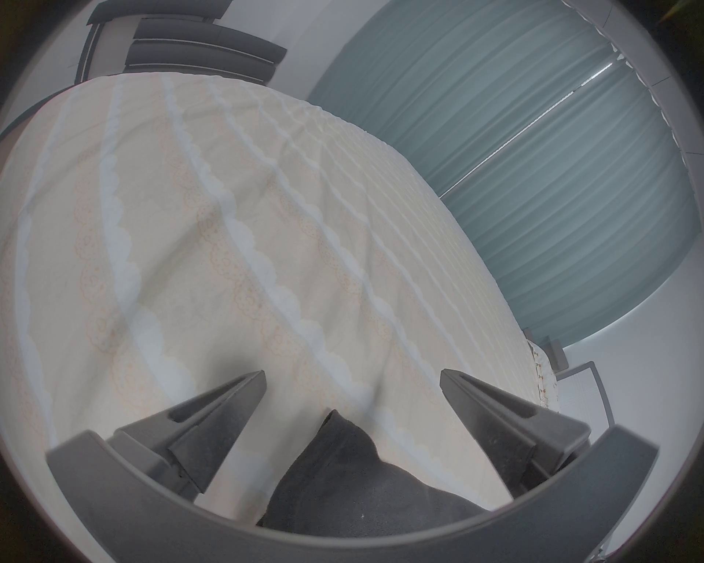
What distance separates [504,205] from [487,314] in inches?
43.47

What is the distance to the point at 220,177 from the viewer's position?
0.401 ft

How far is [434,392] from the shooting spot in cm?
16.5

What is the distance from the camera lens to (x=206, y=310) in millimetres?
84

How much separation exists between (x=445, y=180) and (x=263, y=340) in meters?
1.543

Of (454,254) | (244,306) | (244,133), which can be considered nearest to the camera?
(244,306)

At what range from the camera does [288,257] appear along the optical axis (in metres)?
0.133

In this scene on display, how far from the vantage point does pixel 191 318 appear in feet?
0.252

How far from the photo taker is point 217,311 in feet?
0.287

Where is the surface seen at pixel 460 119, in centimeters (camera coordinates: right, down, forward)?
(76.1, -113.5, 96.0)

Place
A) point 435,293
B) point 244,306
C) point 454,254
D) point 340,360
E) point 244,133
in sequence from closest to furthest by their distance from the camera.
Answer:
1. point 244,306
2. point 340,360
3. point 244,133
4. point 435,293
5. point 454,254

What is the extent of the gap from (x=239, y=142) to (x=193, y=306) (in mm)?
181

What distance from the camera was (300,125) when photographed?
0.272m

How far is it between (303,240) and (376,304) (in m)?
0.083

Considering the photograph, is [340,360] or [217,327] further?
[340,360]

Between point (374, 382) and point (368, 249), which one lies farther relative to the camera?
point (368, 249)

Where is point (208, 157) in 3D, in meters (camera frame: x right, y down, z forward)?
(-0.123, -0.107, 0.122)

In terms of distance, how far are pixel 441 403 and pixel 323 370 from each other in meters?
0.141

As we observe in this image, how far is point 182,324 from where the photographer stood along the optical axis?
72 millimetres

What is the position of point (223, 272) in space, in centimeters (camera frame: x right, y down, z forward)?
(-7.4, -0.6, 9.8)

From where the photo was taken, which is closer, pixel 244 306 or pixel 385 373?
pixel 244 306

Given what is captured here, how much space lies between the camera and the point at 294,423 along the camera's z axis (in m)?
0.085

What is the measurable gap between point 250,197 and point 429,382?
23.2 cm
